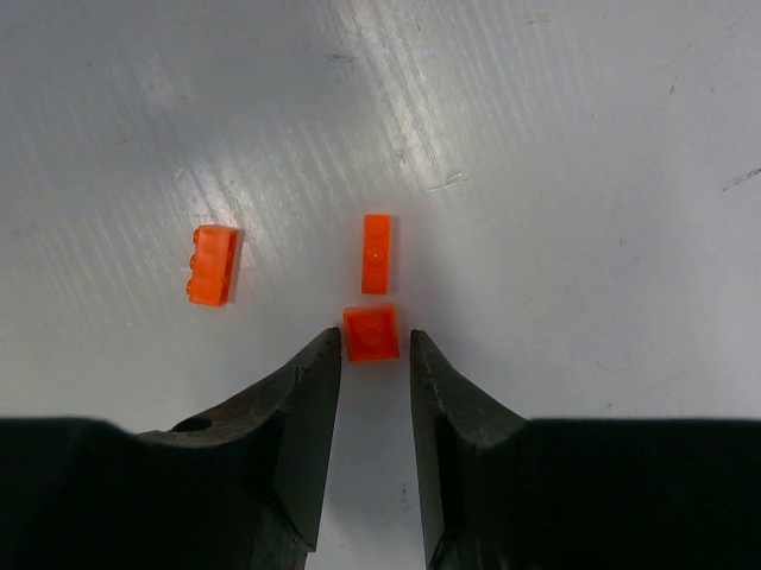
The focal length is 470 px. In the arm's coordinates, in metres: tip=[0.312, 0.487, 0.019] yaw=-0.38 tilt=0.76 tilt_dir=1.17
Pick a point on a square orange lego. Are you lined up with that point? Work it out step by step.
Square orange lego: at (370, 331)
Spot straight below the gripper: (373, 340)
Error right in the image: about 0.000 m
Error up in the image: about 0.003 m
Image right, in the arm's axes = (cos(yaw), sin(yaw)) = (cos(-0.38), sin(-0.38)) = (0.929, -0.371)
Image up, in the arm's axes = (-sin(yaw), cos(yaw)) = (0.371, 0.929)
Move = error right * image right + error up * image up = 0.000 * (0.929, -0.371) + 0.003 * (0.371, 0.929) = (0.001, 0.003) m
Target = tip + move = (0.312, 0.487) + (0.001, 0.003) = (0.313, 0.490) m
Distance to move = sqrt(0.001^2 + 0.003^2) = 0.003 m
Lined up (within 0.02 m)? 0.003 < 0.02, so yes
